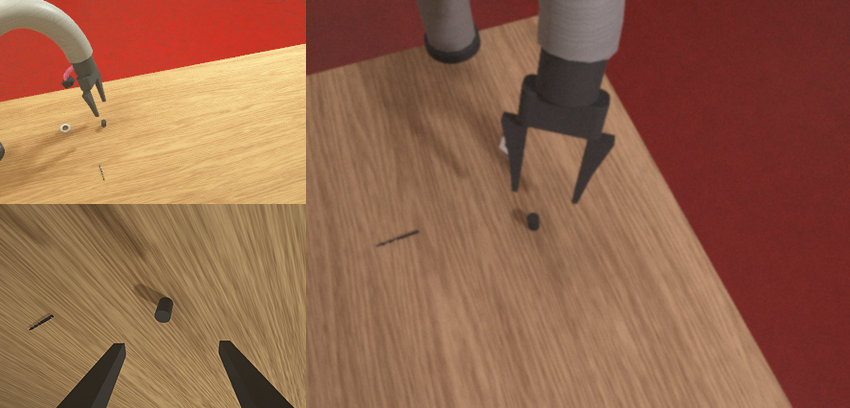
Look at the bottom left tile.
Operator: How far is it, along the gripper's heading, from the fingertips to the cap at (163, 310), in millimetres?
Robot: 46
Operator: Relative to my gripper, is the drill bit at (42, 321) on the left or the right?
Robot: left
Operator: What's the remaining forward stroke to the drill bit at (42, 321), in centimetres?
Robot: 10.0
